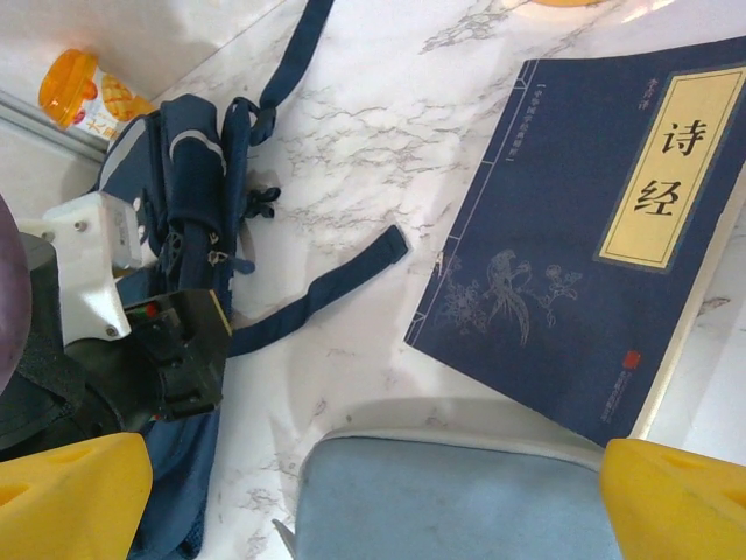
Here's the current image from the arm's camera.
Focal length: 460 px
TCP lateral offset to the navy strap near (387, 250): Right: 7 millimetres
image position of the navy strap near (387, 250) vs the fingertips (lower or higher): Higher
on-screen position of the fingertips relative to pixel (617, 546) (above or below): Above
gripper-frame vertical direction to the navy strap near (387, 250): Down
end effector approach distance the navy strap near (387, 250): 221 millimetres
